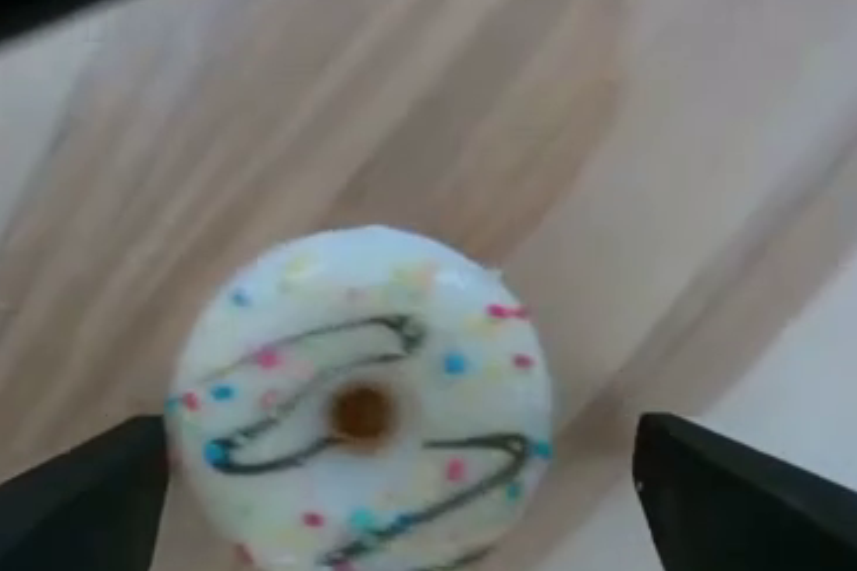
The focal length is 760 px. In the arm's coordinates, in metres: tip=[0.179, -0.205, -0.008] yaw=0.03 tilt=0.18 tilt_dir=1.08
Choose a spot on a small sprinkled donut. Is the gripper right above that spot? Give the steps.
Small sprinkled donut: pixel (361, 408)
Where the gripper would land: (408, 454)
Error right in the image ~ -0.008 m
Error up in the image ~ 0.010 m
Image right, in the arm's axes = (cos(yaw), sin(yaw)) = (cos(0.03), sin(0.03)) = (1.000, 0.030)
Image up, in the arm's axes = (-sin(yaw), cos(yaw)) = (-0.030, 1.000)
Move = error right * image right + error up * image up = -0.008 * (1.000, 0.030) + 0.010 * (-0.030, 1.000) = (-0.008, 0.010) m
Goal = tip + move = (0.179, -0.205) + (-0.008, 0.010) = (0.171, -0.195) m
Distance to move = sqrt((-0.008)**2 + 0.010**2) = 0.013 m
Lined up (within 0.02 m)? 0.013 < 0.02, so yes
